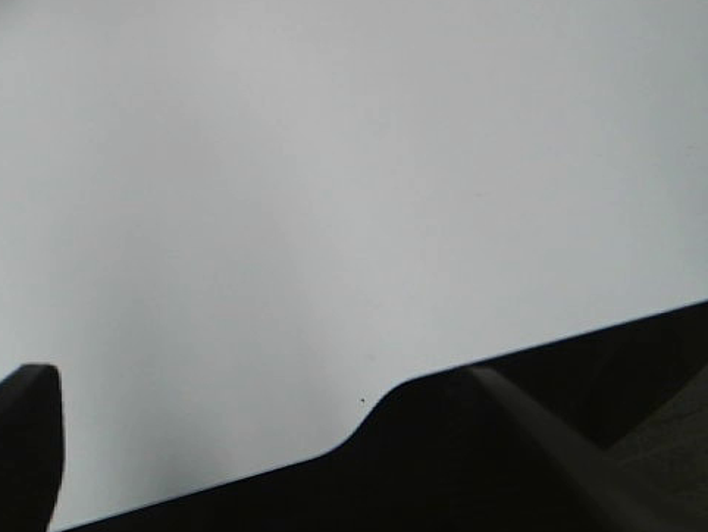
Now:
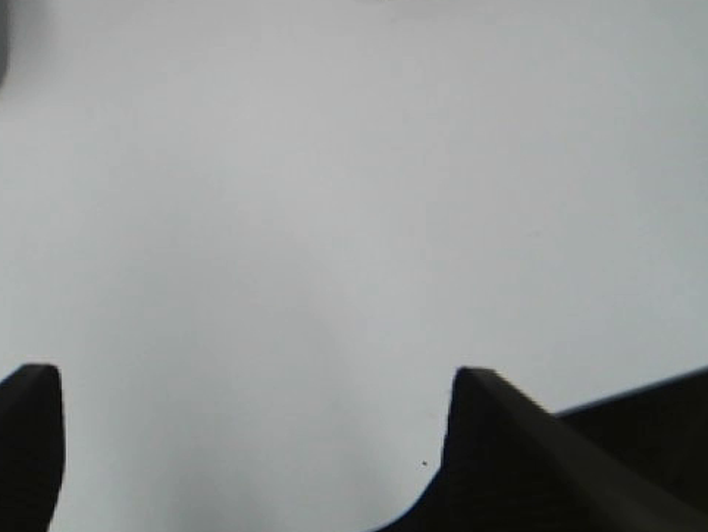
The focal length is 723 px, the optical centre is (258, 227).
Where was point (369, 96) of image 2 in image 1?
[344, 47]
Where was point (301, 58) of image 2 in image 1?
[280, 1]
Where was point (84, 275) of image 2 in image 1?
[56, 216]
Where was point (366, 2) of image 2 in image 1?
out of view
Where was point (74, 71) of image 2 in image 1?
[48, 0]
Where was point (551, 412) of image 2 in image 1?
[483, 365]
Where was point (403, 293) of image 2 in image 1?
[360, 248]
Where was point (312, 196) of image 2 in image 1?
[281, 148]
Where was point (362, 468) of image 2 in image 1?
[309, 409]
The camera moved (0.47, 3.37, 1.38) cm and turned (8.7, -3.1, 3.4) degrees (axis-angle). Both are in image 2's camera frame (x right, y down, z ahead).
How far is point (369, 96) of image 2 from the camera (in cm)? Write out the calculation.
Match in image 1: (344, 47)
Lens distortion: small
Without the rotation = (344, 47) rotated by (-8.7, 3.1, -3.4) degrees = (374, 153)
Shift in y = 153 − 96 = 57 px
Pixels from centre = 153 − 227 = -74 px
Depth = (focal length × move down − pixels from centre × move ahead) / shift = (723 × 3.37 − (-74) × 1.38) / 57 = (2436.51 − (-102.12)) / 57 = 2538.63 / 57 = 44.5 cm
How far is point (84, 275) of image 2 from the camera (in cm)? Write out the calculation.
Match in image 1: (56, 216)
Lens distortion: small
Without the rotation = (56, 216) rotated by (-8.7, 3.1, -3.4) degrees = (99, 337)
Shift in y = 337 − 275 = 62 px
Pixels from centre = 337 − 227 = 110 px
Depth = (focal length × move down − pixels from centre × move ahead) / shift = (723 × 3.37 − 110 × 1.38) / 62 = (2436.51 − 151.8) / 62 = 2284.71 / 62 = 36.9 cm
